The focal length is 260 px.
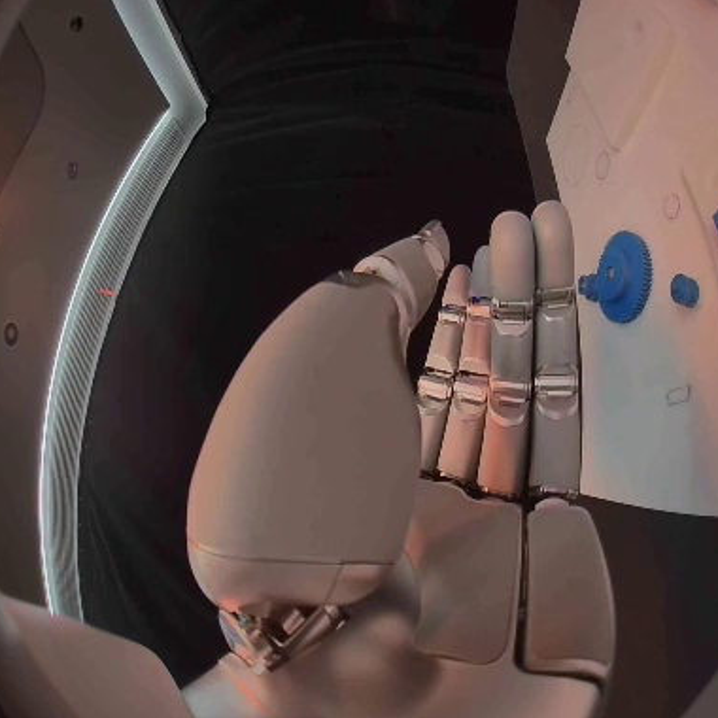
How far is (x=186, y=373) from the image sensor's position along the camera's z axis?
788mm

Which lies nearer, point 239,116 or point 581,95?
point 581,95

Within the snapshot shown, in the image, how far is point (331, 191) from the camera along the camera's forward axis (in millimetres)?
778

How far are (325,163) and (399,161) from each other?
0.885 feet

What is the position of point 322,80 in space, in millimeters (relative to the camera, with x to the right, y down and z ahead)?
(-202, -1028, 904)

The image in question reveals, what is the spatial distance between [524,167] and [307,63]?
1078mm

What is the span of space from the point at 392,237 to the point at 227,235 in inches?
24.86

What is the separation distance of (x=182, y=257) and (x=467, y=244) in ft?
3.576

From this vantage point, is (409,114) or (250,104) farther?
(250,104)

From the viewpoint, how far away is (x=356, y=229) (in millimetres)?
728

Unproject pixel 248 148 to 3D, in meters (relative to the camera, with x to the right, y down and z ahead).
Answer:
(-0.524, -0.747, 0.950)

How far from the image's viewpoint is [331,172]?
79.4cm

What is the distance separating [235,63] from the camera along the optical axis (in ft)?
3.157

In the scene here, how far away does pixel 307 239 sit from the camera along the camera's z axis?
76.5 cm

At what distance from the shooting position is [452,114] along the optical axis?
714mm

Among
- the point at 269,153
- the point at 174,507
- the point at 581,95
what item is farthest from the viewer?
the point at 269,153

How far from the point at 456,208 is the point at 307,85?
2.988 ft

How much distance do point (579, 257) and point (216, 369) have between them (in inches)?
35.50

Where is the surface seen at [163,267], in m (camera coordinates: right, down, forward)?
(-0.882, -0.300, 0.934)

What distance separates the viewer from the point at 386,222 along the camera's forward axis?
0.707m

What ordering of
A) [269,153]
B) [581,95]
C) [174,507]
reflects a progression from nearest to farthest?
1. [581,95]
2. [174,507]
3. [269,153]

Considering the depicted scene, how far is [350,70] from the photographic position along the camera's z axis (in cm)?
86.7

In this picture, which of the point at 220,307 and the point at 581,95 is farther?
the point at 220,307
